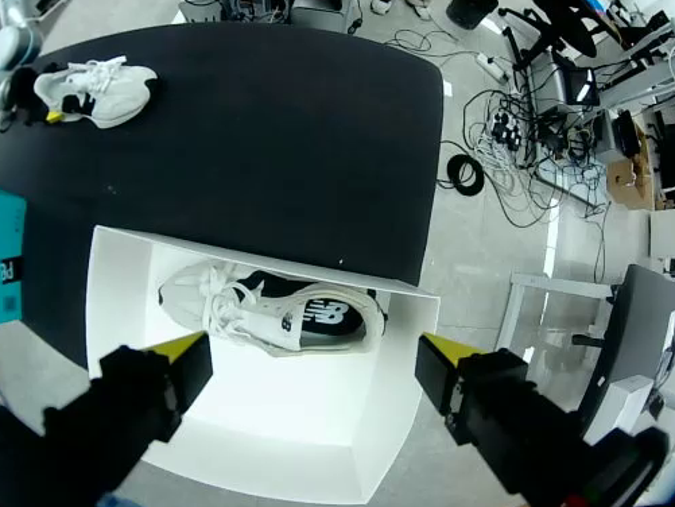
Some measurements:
more distant of the surface at (469, 302) / the surface at (159, 270): The surface at (469, 302).
depth at the surface at (170, 46): 35.2 centimeters.
the surface at (318, 132) range from camera: 38.8 centimeters.
d(the surface at (170, 46), the surface at (519, 208)): 157.9 centimeters.
further back: the surface at (255, 320) or the surface at (519, 208): The surface at (519, 208).
